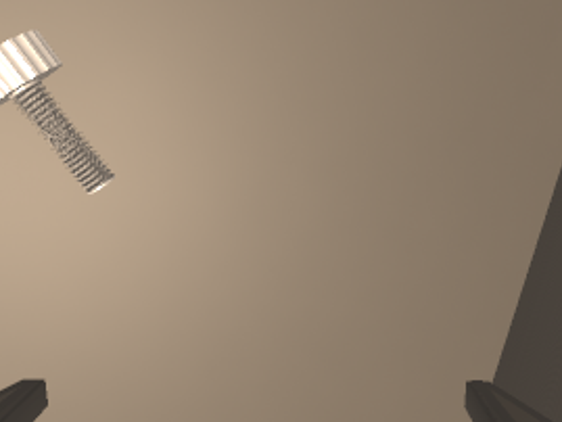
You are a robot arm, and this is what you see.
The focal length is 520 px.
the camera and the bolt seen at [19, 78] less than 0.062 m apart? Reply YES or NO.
NO.
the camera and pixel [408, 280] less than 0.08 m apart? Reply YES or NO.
NO.
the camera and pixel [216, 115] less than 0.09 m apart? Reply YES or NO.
NO.
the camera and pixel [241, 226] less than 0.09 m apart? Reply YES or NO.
NO.
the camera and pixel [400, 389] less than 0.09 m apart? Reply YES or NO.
NO.
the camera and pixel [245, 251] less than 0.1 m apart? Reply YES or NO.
NO.
